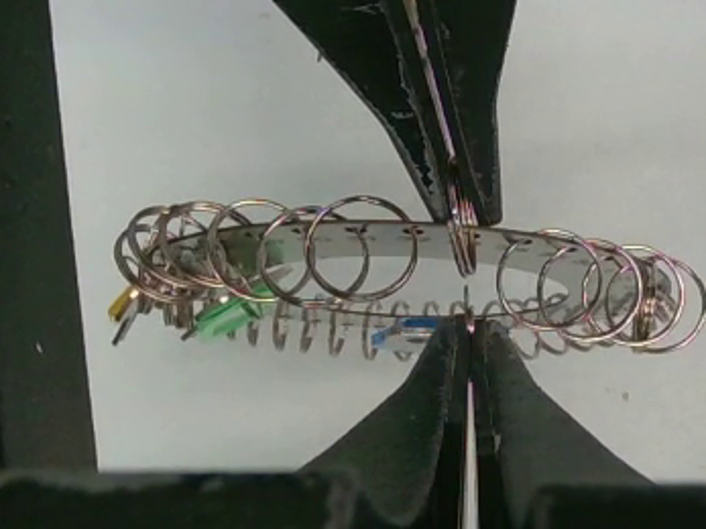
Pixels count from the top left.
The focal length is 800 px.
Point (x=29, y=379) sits thirty-five centimetres from the camera.
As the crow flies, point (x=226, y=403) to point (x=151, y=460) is four centimetres.
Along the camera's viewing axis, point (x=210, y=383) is thirty-six centimetres out.
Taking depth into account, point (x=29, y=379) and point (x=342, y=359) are thirteen centimetres apart.
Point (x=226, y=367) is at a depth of thirty-six centimetres.
